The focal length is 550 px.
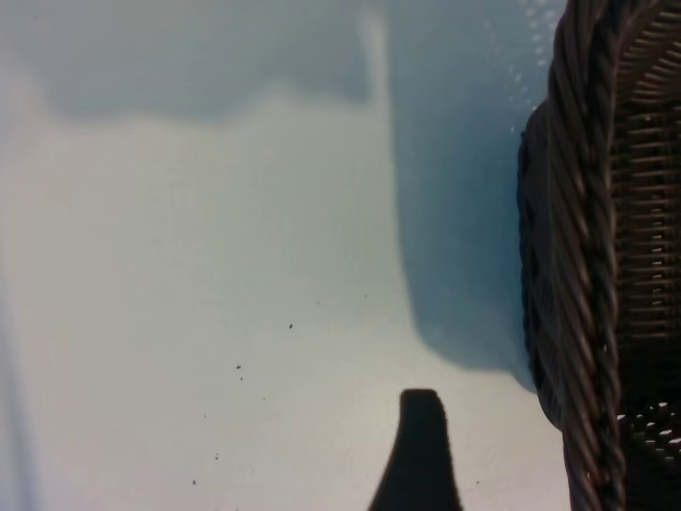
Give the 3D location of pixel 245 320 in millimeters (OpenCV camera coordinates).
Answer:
(-52, 41, 281)

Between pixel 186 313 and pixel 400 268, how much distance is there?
4.39 inches

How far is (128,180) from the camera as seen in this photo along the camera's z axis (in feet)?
0.876

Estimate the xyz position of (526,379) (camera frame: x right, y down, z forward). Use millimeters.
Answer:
(99, 76, 305)

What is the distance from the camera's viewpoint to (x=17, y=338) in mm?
269

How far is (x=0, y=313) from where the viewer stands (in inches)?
10.48

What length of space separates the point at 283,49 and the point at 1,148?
0.140 m

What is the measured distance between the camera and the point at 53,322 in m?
0.270

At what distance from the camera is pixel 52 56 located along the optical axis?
258 mm

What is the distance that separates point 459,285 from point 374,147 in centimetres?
8.6

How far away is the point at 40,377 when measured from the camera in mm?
272

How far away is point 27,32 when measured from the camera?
0.255m

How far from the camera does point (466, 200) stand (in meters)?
0.289

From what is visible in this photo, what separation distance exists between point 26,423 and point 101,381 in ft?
0.135

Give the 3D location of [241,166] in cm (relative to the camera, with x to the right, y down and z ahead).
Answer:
(-5.3, -3.7, 27.2)

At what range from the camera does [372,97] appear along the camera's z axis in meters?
0.276

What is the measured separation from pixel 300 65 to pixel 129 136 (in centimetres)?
8.9

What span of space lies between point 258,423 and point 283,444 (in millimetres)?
18
